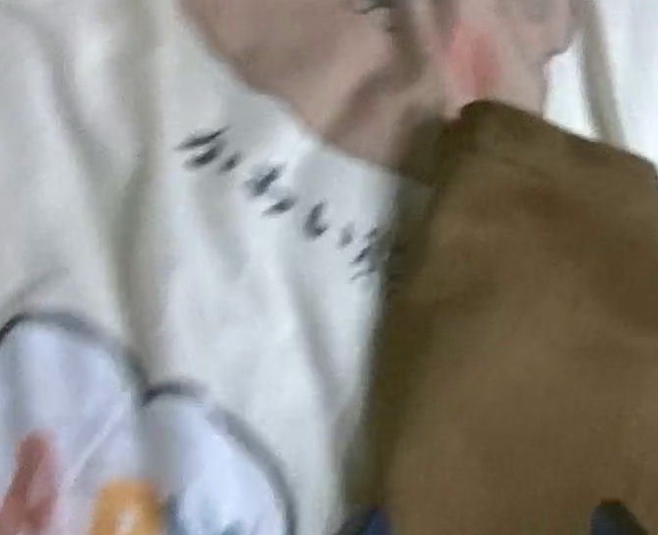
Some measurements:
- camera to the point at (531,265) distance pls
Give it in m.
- 0.282 m, roughly.
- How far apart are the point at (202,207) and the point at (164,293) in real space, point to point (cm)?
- I'd say 3.5 cm.
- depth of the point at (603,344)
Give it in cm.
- Its depth is about 28.1 cm.
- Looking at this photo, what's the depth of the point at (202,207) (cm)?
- 25.9 cm, roughly.
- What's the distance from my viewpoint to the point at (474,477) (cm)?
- Around 24.7 cm.
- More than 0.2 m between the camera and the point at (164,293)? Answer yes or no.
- Yes.
